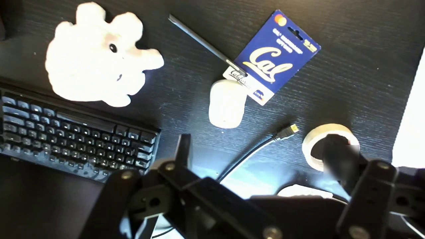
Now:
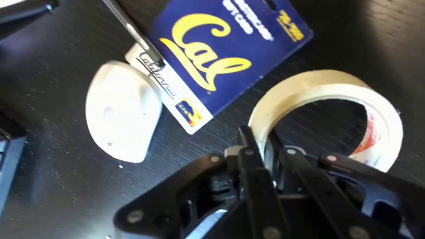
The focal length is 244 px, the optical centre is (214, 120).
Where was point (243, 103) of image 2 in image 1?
[289, 84]
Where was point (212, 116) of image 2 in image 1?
[273, 93]
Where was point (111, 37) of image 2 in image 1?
[213, 66]
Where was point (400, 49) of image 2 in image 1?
[359, 46]
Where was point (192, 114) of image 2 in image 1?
[262, 95]
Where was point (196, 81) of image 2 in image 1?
[264, 79]
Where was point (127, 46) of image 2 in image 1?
[224, 69]
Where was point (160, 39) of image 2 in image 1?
[243, 62]
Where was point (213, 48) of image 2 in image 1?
[272, 61]
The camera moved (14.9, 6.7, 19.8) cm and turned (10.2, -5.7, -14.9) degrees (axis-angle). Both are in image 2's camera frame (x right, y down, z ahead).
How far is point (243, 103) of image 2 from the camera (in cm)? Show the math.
Same point in image 1: (289, 84)
Lens distortion: small
Without the rotation = (289, 84) rotated by (-10.2, 5.7, 14.9) degrees = (317, 151)
Parallax in x = 317 − 243 = 74 px
Pixels from centre = 317 − 214 = 103 px
Depth = (focal length × move right − pixels from centre × move ahead) / parallax = (244 × 14.9 − 103 × 19.8) / 74 = (3635.6 − 2039.4) / 74 = 1596.2 / 74 = 21.6 cm
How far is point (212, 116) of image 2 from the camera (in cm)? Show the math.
Same point in image 1: (273, 93)
Lens distortion: small
Without the rotation = (273, 93) rotated by (-10.2, 5.7, 14.9) degrees = (299, 156)
Parallax in x = 299 − 212 = 87 px
Pixels from centre = 299 − 214 = 85 px
Depth = (focal length × move right − pixels from centre × move ahead) / parallax = (244 × 14.9 − 85 × 19.8) / 87 = (3635.6 − 1683) / 87 = 1952.6 / 87 = 22.4 cm
